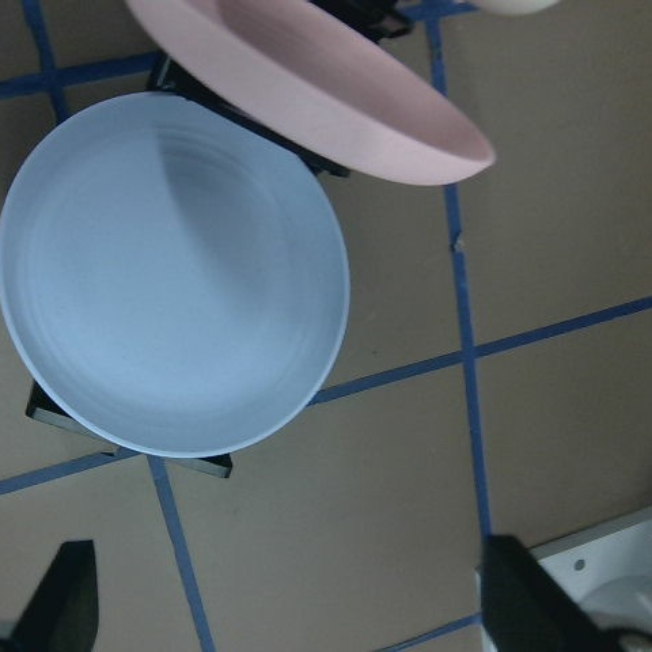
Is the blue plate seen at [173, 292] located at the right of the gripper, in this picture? No
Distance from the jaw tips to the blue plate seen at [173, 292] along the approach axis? 22.4 centimetres
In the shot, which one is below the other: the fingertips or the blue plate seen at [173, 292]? The fingertips
